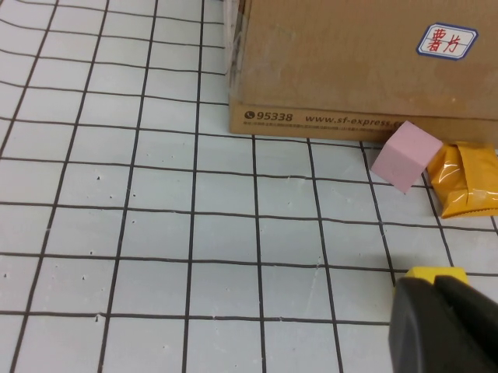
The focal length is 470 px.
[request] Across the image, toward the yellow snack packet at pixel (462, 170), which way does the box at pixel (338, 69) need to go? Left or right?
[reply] Right.
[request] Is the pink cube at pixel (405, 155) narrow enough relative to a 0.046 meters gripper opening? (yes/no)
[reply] Yes.
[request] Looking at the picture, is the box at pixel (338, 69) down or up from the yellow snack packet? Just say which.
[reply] Up.
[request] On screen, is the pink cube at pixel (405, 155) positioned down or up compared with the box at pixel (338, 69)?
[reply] Down.
